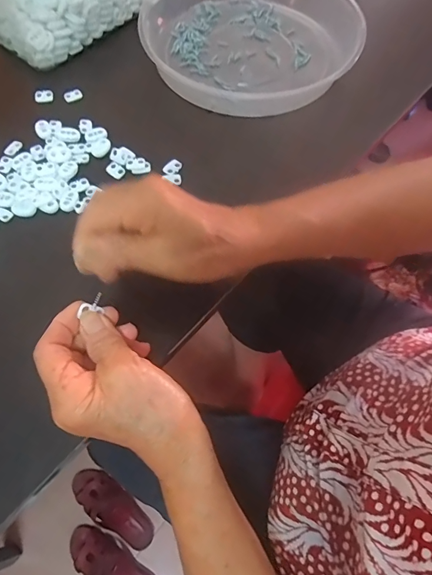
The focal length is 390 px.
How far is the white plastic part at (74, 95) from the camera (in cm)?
42.5
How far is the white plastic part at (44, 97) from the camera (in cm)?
42.5
